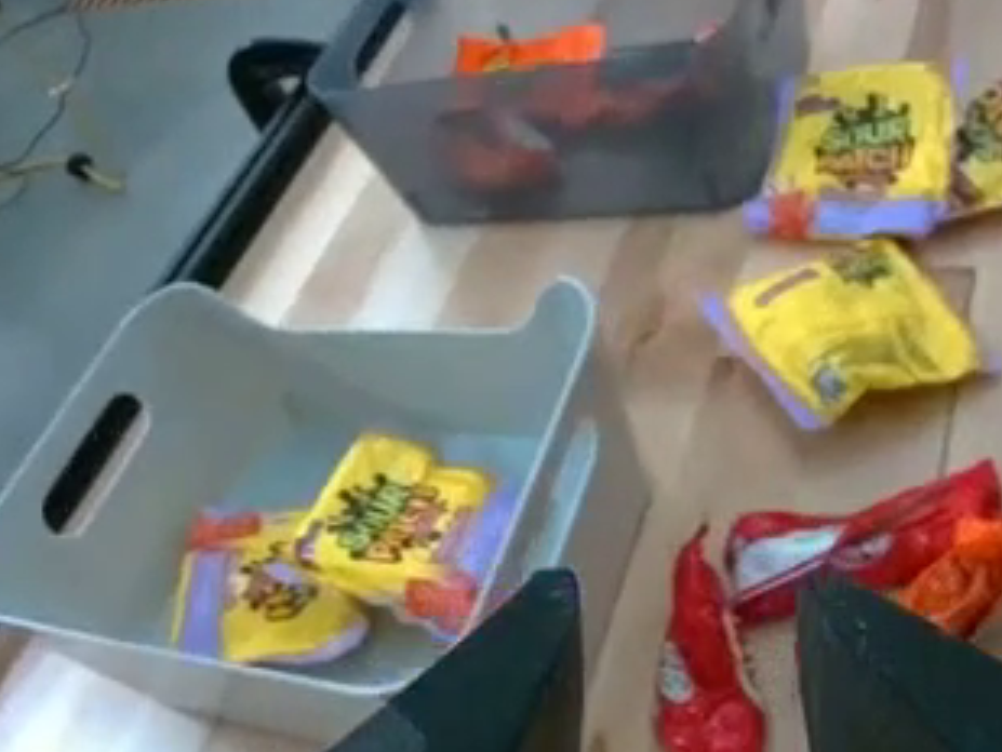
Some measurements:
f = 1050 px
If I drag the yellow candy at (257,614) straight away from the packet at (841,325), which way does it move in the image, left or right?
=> left
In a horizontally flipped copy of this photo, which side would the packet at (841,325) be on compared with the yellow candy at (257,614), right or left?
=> left
